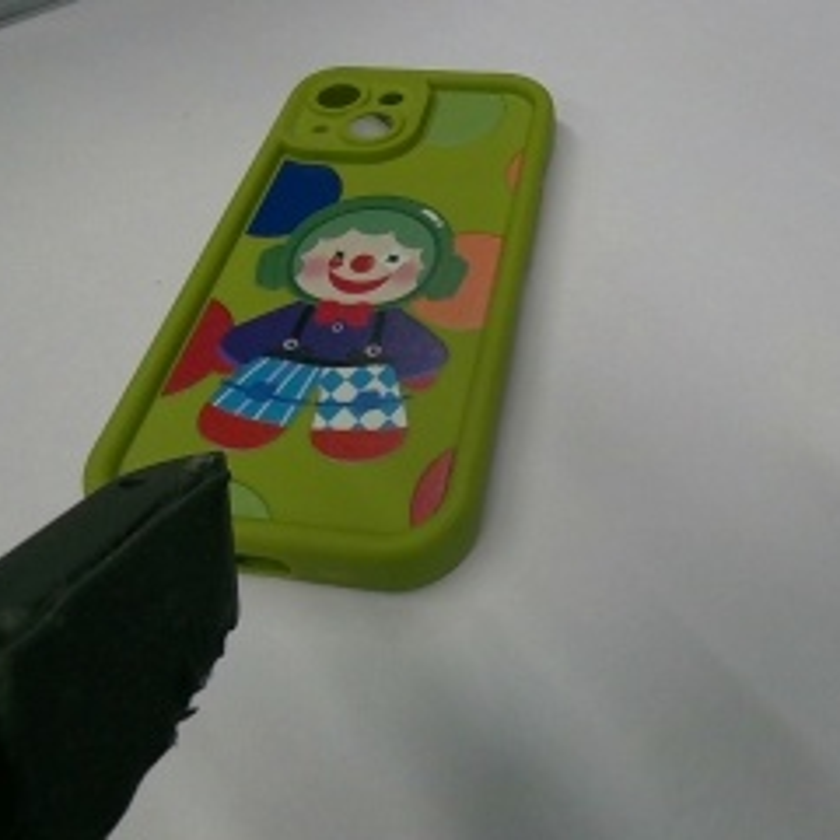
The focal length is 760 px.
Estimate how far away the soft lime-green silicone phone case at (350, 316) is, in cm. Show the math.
Physical span ≈ 7.5 cm
Endpoints: (185, 285), (509, 346)
Apparent span = √((509 − 185)² + (346 − 285)²) = 330 px
Distance from the camera = focal length × physical span ÷ apparent span = 760 × 7.5 ÷ 330 = 17.3 cm
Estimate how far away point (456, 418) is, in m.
0.149
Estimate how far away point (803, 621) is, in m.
0.133
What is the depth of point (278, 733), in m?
0.126
